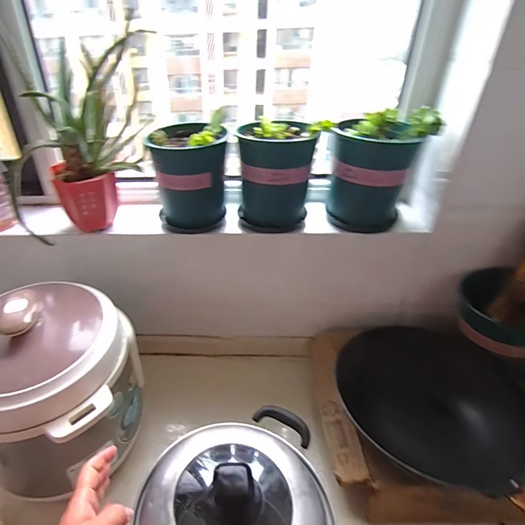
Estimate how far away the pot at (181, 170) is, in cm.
77.0
